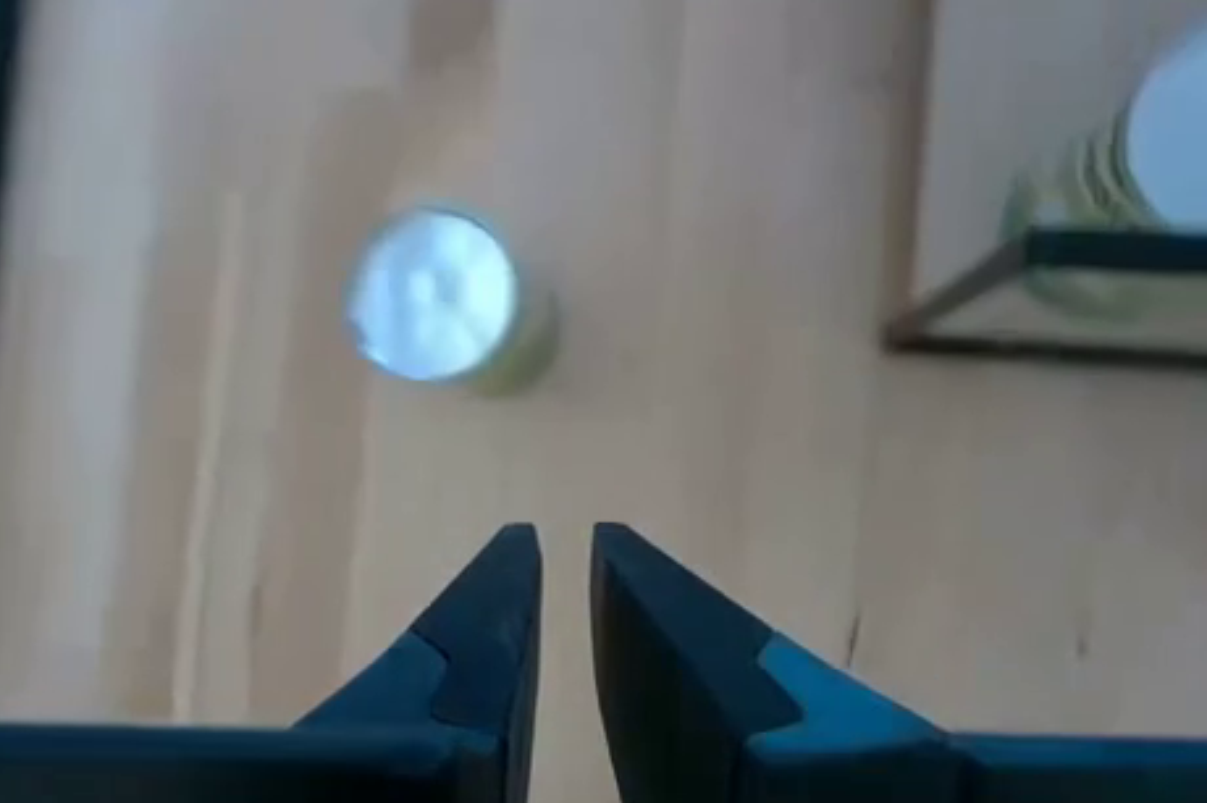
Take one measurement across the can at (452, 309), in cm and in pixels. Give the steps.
Actual size ≈ 6.6 cm
Edges: (438, 385), (471, 215)
Apparent size = √((471 − 438)² + (385 − 215)²) = 173 px
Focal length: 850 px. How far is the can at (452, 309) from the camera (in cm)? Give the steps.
Distance from the camera = focal length × actual size / apparent size = 850 × 6.6 / 173 = 32.4 cm
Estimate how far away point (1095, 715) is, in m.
0.35
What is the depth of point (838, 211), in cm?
38.1
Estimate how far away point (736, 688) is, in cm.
6.4
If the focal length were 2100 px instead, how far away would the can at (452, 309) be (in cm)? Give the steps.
Distance from the camera = focal length × actual size / apparent size = 2100 × 6.6 / 173 = 80.1 cm
